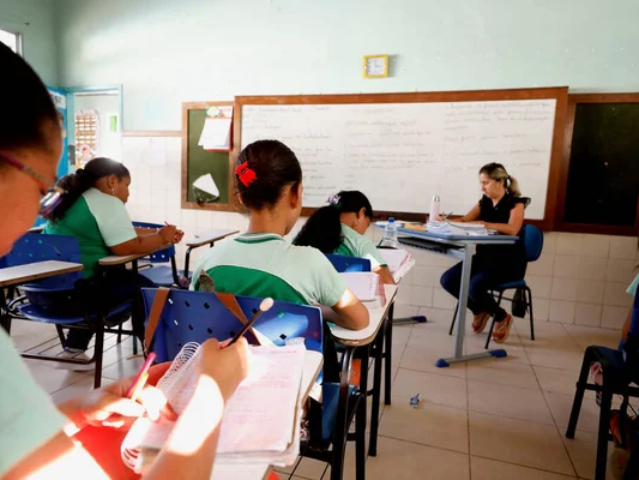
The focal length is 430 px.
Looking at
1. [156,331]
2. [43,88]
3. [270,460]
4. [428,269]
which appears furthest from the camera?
[428,269]

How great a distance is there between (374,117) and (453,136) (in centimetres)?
71

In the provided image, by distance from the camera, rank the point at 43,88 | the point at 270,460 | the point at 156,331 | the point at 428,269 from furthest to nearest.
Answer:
the point at 428,269 > the point at 156,331 > the point at 270,460 > the point at 43,88

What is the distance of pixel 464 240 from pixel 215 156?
271 cm

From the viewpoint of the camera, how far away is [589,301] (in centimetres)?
360

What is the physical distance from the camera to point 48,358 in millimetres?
2376

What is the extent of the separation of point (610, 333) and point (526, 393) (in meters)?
1.56

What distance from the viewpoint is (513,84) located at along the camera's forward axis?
3.56 m

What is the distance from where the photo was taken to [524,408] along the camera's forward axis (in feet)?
7.56

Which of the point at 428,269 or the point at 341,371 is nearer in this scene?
the point at 341,371

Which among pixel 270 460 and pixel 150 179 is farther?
pixel 150 179

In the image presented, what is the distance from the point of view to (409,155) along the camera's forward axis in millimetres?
3846

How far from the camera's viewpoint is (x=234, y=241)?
1.25m

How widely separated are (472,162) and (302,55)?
185 cm

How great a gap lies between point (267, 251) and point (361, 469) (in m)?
0.89

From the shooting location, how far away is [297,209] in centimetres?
138

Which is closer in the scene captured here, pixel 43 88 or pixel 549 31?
pixel 43 88

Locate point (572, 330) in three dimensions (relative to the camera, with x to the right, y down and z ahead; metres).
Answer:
(2.05, 0.73, 3.53)

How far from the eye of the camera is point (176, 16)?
4.38 m

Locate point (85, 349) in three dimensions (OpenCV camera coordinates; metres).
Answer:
(-1.50, 0.70, 2.76)

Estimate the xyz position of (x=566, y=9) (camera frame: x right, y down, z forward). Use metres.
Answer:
(1.92, -1.80, 3.39)

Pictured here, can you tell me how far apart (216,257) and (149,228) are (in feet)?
7.45

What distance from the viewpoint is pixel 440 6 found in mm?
3658
